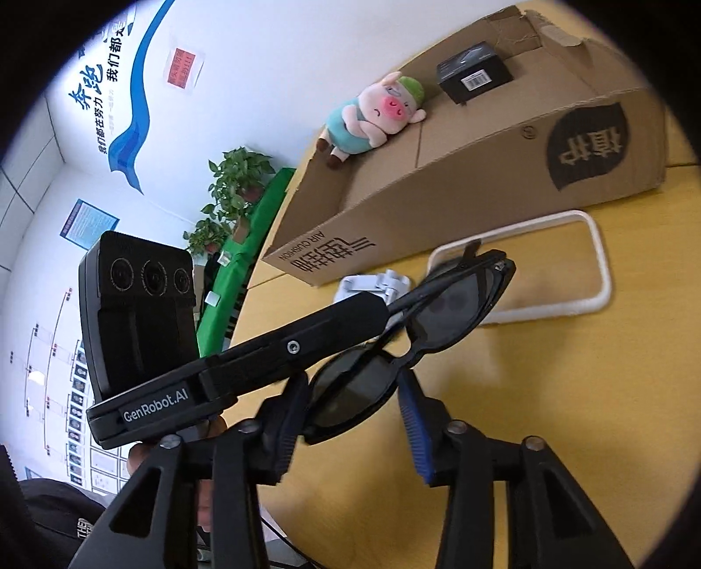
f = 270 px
**Say which is nearer to the lens: the spot at pixel (x=355, y=110) or the sunglasses at pixel (x=443, y=315).
A) the spot at pixel (x=355, y=110) B) the sunglasses at pixel (x=443, y=315)**
B

**From the camera, how far is the spot at pixel (x=215, y=277)?
A) 148cm B) 300cm**
A

**What depth does the camera see the spot at pixel (x=207, y=249) at?
A) 129cm B) 81cm C) 204cm**
C

**What's the distance from my viewpoint to the spot at pixel (x=518, y=178)?
A) 9cm B) 13cm**
B

